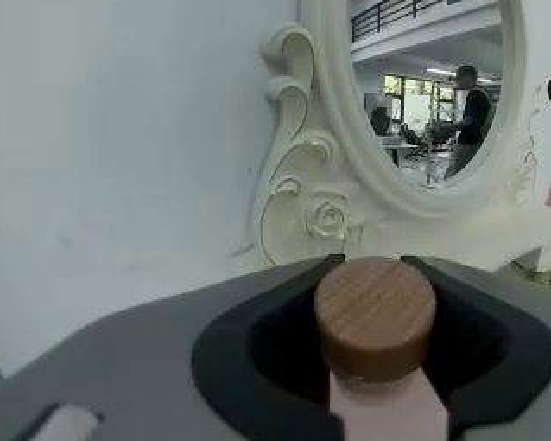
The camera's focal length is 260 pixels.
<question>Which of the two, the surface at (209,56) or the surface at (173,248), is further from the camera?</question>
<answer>surface at (173,248)</answer>
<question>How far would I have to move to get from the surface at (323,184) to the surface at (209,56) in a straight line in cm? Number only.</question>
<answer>20.7</answer>
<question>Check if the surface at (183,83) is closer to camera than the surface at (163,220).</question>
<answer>Yes.</answer>
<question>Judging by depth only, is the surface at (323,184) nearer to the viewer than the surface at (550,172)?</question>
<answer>Yes.</answer>
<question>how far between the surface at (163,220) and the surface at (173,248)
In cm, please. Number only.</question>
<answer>3.9</answer>
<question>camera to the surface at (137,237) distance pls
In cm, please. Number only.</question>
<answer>34.3</answer>
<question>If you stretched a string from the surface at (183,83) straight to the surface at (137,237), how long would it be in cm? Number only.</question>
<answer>19.4</answer>
